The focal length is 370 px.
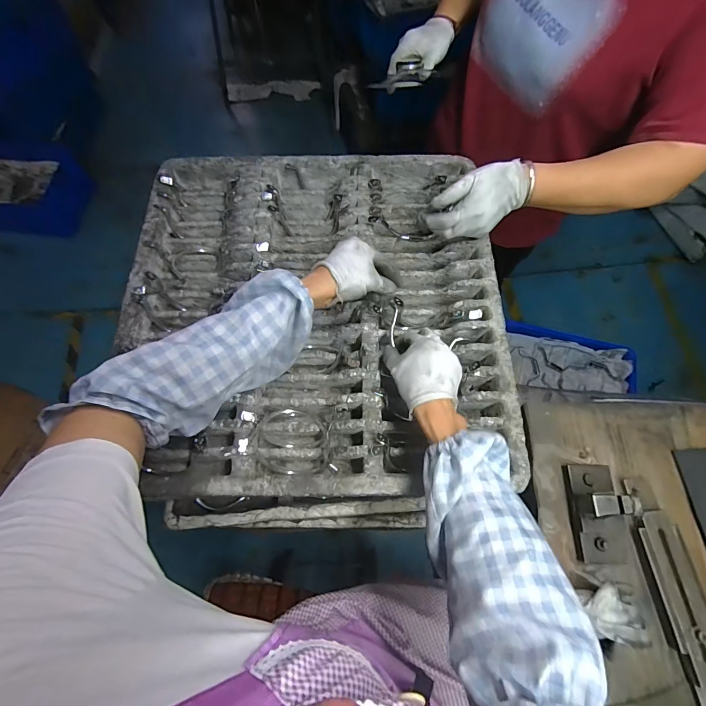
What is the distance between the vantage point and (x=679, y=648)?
19.30 inches

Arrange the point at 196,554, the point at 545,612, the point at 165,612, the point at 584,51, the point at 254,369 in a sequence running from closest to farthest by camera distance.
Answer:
1. the point at 165,612
2. the point at 545,612
3. the point at 254,369
4. the point at 584,51
5. the point at 196,554

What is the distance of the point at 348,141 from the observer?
1.74 metres

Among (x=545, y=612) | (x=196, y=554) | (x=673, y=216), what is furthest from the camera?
(x=673, y=216)

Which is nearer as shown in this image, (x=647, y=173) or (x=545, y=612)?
(x=545, y=612)

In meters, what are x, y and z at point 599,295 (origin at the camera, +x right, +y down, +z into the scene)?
(1.090, -0.254, 1.628)

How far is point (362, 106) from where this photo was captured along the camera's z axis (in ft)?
5.27

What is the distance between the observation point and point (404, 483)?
434 millimetres

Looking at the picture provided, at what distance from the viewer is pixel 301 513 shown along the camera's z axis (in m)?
0.59

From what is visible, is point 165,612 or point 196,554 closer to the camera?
point 165,612

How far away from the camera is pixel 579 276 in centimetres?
164.5

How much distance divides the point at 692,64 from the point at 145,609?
758 millimetres

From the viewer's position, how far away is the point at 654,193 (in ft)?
1.63

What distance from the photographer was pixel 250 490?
1.413 feet

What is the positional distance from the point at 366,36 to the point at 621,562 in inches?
68.47

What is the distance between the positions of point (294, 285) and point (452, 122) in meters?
0.56

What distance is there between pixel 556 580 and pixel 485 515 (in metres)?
0.07

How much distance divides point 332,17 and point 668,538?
8.094 feet

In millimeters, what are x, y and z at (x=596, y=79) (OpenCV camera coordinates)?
(330, -371, 496)

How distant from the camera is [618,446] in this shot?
1.950ft

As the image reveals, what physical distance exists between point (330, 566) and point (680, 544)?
3.274 feet

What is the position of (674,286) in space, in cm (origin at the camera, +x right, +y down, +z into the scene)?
(155.6, -32.2, 178.5)

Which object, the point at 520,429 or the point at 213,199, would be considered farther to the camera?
the point at 213,199
